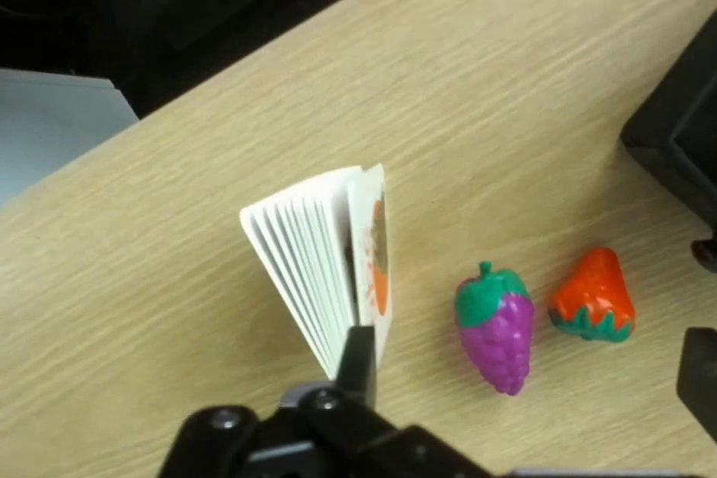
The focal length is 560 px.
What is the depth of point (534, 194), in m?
0.317
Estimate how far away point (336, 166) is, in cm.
31.7
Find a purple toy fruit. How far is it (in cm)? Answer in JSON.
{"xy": [493, 305], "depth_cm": 29.0}
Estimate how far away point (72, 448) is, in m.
0.378
